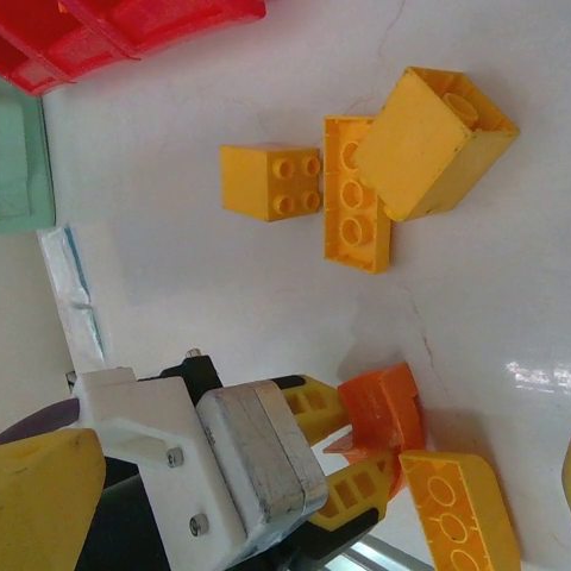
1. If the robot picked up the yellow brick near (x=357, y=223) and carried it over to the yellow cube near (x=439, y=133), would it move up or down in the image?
up
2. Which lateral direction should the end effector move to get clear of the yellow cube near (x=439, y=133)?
left
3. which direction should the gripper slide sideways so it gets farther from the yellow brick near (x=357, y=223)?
left
